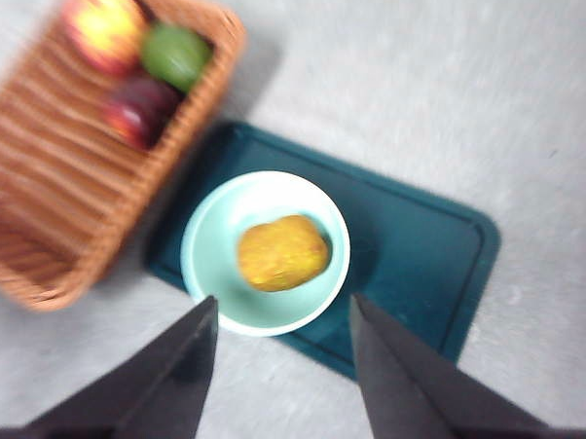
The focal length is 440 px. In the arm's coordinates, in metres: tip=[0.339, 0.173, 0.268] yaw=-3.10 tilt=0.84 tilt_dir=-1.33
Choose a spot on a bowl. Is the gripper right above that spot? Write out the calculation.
Bowl: at (214, 274)
Going straight down, the gripper lands at: (345, 378)
Gap right in the image: about -0.095 m
Gap up in the image: about 0.073 m
Image right, in the arm's axes = (cos(yaw), sin(yaw)) = (cos(-3.10), sin(-3.10)) = (-0.999, -0.042)
Image up, in the arm's axes = (-sin(yaw), cos(yaw)) = (0.042, -0.999)
Move = gap right * image right + gap up * image up = -0.095 * (-0.999, -0.042) + 0.073 * (0.042, -0.999) = (0.098, -0.069) m
New position = tip + move = (0.339, 0.173) + (0.098, -0.069) = (0.437, 0.104) m
Length of the move = sqrt(0.098^2 + (-0.069)^2) = 0.120 m
Lined up (within 0.02 m)? 0.120 >= 0.02, so no
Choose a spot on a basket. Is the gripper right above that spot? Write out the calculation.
Basket: at (52, 216)
Going straight down, the gripper lands at: (345, 378)
Gap right in the image: about -0.259 m
Gap up in the image: about 0.138 m
Image right, in the arm's axes = (cos(yaw), sin(yaw)) = (cos(-3.10), sin(-3.10)) = (-0.999, -0.042)
Image up, in the arm's axes = (-sin(yaw), cos(yaw)) = (0.042, -0.999)
Move = gap right * image right + gap up * image up = -0.259 * (-0.999, -0.042) + 0.138 * (0.042, -0.999) = (0.265, -0.127) m
New position = tip + move = (0.339, 0.173) + (0.265, -0.127) = (0.604, 0.046) m
Length of the move = sqrt(0.265^2 + (-0.127)^2) = 0.294 m
Lined up (within 0.02 m)? 0.294 >= 0.02, so no
